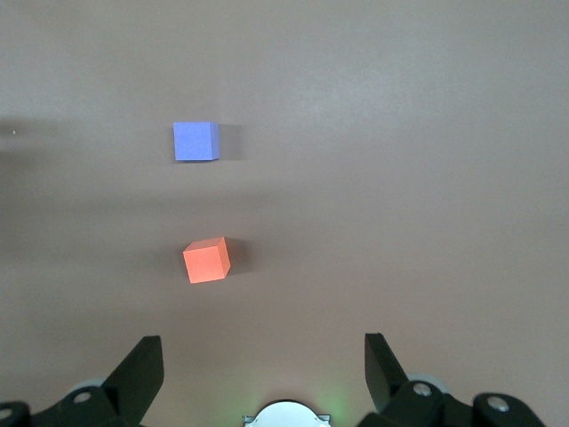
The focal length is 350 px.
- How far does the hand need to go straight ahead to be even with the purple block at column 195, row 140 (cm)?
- 40.8 cm
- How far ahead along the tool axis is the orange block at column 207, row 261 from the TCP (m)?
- 0.425 m
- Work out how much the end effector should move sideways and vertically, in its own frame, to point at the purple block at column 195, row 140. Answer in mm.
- left by 132 mm, up by 132 mm
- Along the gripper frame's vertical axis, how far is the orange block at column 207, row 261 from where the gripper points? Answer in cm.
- down by 6.9 cm
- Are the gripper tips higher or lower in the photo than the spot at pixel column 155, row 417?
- higher
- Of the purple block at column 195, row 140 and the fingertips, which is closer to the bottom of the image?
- the fingertips
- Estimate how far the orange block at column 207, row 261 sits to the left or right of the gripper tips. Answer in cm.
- left by 12.1 cm
